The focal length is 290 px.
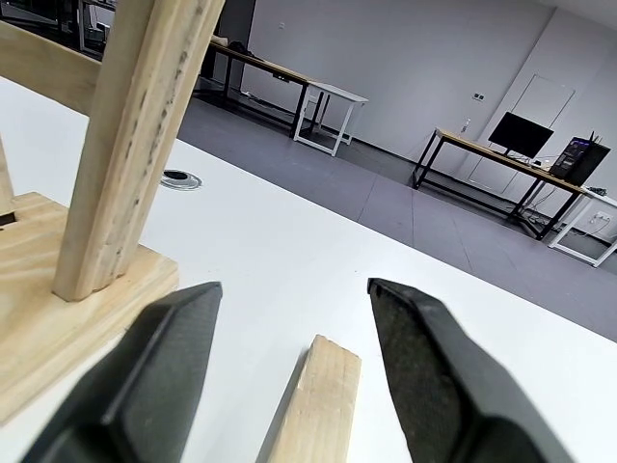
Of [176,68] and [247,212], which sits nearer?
[176,68]

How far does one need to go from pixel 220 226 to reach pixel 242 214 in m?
0.041

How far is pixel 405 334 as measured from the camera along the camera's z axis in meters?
0.074

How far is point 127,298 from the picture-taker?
0.186 metres

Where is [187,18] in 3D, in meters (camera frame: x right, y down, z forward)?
(-0.048, -0.095, 0.119)

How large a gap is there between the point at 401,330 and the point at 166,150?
0.481 ft

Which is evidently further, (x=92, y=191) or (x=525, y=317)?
(x=525, y=317)

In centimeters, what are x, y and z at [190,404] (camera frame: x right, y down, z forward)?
(-2.9, 3.9, 7.5)

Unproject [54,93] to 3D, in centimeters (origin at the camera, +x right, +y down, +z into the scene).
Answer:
(-12.3, -7.8, 14.1)

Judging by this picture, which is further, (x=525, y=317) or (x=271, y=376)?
(x=525, y=317)

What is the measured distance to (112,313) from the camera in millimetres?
176

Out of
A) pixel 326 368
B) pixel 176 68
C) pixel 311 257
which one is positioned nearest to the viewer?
pixel 176 68

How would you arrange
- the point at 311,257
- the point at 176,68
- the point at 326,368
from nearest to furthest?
the point at 176,68
the point at 326,368
the point at 311,257

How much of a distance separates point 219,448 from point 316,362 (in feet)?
0.223

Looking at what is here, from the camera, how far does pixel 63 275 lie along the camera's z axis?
0.536ft

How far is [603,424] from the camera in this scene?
9.74 inches

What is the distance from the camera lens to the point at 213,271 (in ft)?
0.862

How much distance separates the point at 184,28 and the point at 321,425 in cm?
19.3

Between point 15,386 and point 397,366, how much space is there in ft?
0.568

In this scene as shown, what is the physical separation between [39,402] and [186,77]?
0.177 metres

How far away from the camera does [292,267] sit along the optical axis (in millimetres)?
299

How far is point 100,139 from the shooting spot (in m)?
0.131

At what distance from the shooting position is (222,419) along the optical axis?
0.544 ft
